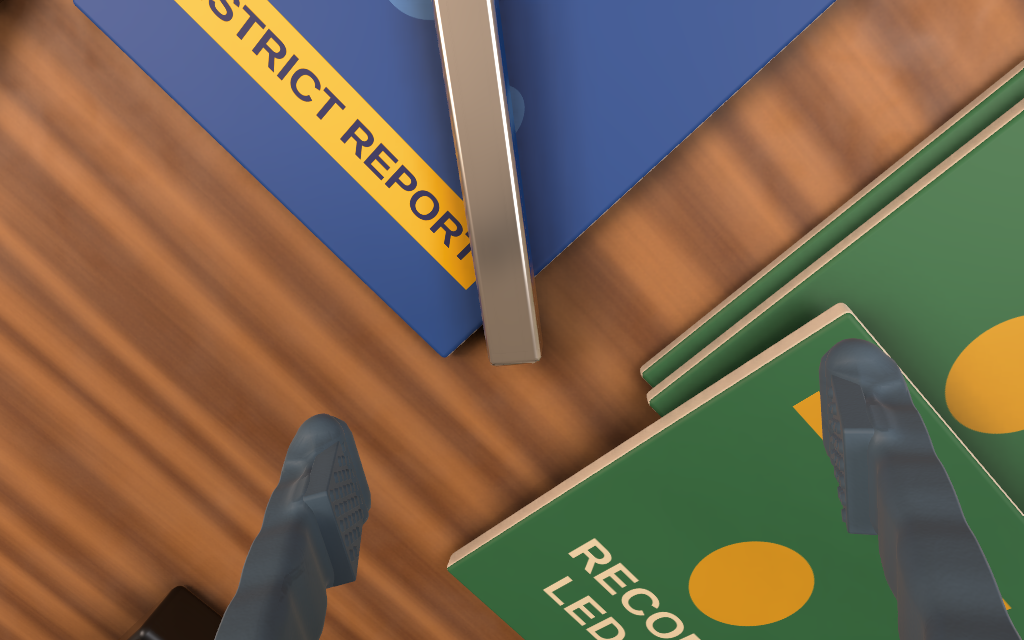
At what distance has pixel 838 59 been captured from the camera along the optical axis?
0.296m

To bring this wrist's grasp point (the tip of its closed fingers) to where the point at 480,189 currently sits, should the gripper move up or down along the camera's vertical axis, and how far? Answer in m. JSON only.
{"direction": "up", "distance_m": 0.092}

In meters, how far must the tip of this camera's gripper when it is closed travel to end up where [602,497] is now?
0.191

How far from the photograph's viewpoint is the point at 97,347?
15.14 inches

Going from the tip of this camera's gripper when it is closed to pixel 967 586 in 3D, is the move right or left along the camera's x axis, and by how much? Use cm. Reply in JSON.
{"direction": "right", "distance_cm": 4.4}

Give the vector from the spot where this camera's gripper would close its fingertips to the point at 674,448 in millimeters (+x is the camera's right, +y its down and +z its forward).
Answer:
(67, 37, 154)

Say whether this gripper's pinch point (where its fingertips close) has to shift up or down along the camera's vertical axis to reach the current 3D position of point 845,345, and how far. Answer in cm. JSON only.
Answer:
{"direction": "up", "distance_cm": 2.4}

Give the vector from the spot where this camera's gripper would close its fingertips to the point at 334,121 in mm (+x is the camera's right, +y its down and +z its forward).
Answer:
(-108, -131, 142)

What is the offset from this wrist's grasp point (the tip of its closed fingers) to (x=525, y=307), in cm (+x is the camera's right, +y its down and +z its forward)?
(-1.2, -3.7, 13.9)

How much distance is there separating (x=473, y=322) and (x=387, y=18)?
0.515 ft

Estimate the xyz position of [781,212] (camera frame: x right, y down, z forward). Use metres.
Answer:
(0.139, -0.055, 0.321)

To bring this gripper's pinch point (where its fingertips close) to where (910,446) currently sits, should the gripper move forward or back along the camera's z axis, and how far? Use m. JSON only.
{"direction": "back", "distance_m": 0.055}

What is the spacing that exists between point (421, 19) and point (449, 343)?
165 millimetres

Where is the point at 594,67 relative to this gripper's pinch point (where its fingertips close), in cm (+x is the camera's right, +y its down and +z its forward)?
(2.1, -15.0, 12.2)

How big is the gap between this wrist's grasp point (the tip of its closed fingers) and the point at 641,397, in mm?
197

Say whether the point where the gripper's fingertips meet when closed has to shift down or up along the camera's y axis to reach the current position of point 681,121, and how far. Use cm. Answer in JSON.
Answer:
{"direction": "up", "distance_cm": 12.6}

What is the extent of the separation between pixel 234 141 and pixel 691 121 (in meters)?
0.231

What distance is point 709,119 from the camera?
1.015ft

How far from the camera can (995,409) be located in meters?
0.319

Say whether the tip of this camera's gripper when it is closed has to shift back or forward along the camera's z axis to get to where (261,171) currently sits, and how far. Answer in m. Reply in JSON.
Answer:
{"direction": "forward", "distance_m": 0.154}
